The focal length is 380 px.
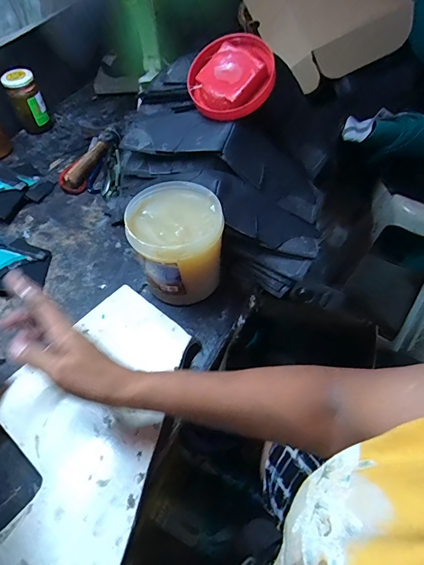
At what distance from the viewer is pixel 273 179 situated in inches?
22.55

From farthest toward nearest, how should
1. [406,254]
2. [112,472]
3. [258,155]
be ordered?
[406,254]
[258,155]
[112,472]

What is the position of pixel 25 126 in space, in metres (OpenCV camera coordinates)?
(-0.396, -0.331, 0.800)

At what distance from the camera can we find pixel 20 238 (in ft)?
2.03

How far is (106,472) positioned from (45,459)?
0.229 feet

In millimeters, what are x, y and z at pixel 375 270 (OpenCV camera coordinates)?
(566, -41, 1307)

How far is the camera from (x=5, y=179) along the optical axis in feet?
2.17

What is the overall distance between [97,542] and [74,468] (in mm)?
73

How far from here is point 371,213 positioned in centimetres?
106.7

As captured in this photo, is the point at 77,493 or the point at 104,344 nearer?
the point at 77,493

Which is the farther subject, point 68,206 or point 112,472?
point 68,206

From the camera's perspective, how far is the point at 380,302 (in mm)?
1262

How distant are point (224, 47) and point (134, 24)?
12.32 inches

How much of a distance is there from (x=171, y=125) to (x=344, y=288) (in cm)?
83.8

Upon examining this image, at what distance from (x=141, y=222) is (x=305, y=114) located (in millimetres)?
312

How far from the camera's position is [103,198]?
26.61 inches

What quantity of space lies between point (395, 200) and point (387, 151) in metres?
0.14

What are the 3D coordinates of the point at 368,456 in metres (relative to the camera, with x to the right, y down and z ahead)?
(0.104, 0.117, 0.253)

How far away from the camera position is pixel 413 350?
1.30 metres

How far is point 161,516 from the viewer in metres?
1.01

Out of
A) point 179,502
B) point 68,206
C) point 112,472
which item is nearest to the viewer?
point 112,472

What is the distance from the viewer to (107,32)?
72.3 cm

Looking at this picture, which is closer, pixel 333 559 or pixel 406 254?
pixel 333 559
